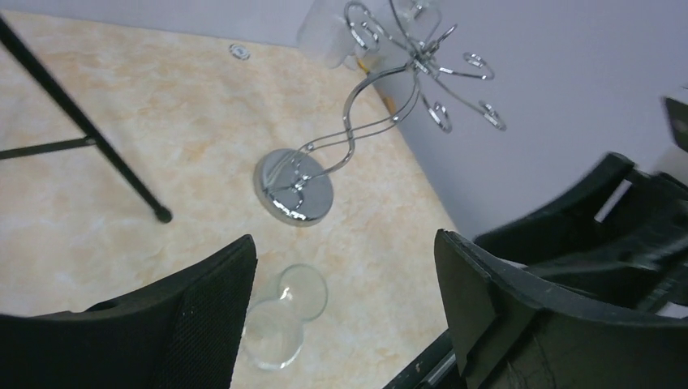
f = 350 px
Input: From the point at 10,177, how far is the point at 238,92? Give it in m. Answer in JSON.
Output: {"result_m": 0.358}
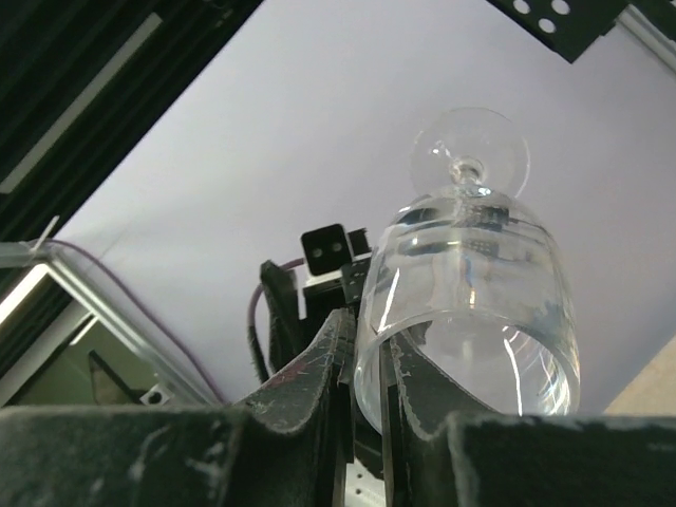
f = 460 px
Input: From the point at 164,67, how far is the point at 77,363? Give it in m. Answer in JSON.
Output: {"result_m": 2.348}
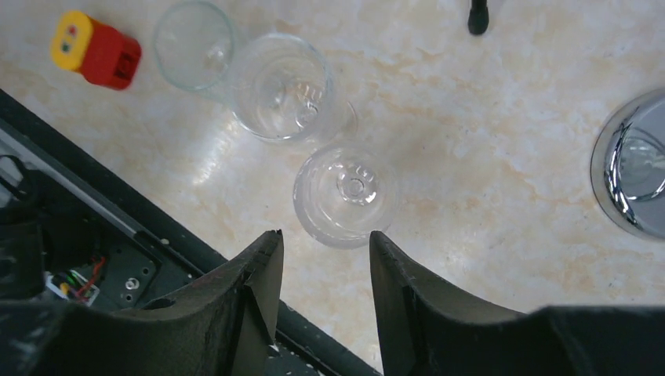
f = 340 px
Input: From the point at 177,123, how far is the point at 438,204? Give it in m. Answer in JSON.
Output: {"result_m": 0.300}
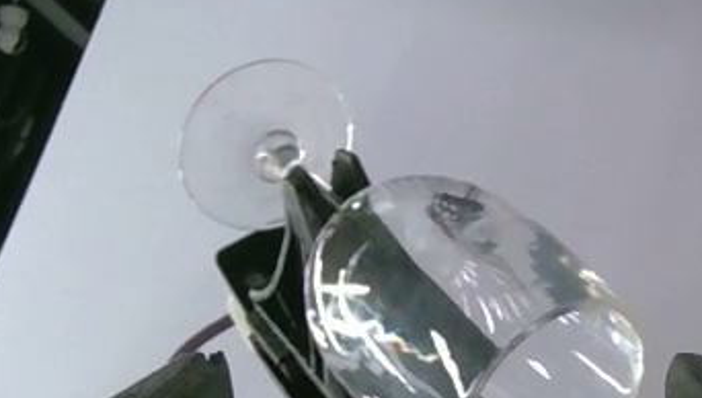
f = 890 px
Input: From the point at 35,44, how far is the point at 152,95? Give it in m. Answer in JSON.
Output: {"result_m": 1.974}
